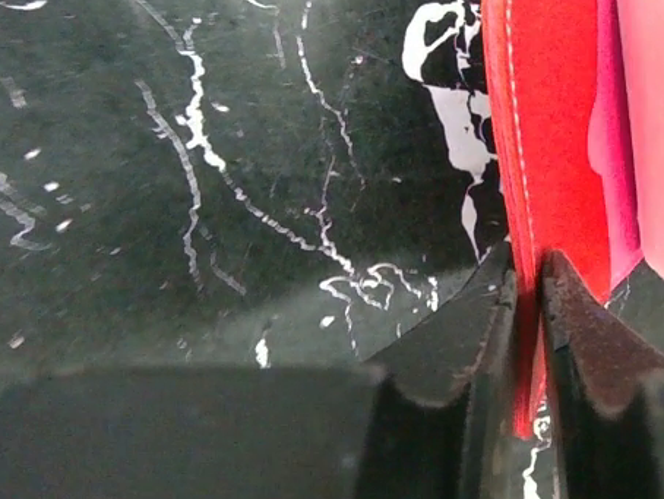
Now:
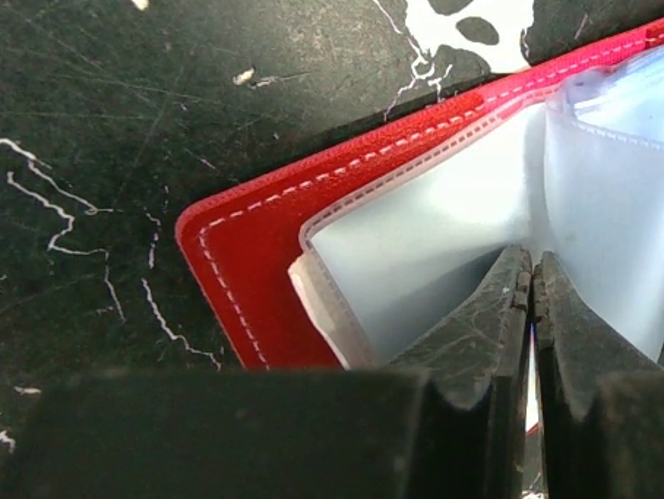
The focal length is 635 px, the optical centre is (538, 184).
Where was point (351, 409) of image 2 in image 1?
on the gripper
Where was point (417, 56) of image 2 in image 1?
out of view
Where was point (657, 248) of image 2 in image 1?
out of view
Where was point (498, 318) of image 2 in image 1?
on the gripper
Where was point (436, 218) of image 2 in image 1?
hidden
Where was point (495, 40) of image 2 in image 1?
out of view
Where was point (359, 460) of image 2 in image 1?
on the gripper
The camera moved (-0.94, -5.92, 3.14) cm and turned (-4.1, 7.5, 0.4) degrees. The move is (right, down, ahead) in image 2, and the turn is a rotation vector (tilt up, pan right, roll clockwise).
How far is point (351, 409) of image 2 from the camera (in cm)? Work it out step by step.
In image 1: it moves with the camera, so can't triangulate
Estimated depth ≈ 3.2 cm
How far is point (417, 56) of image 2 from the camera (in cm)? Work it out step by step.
In image 1: out of view, so can't triangulate
Estimated depth ≈ 11.6 cm
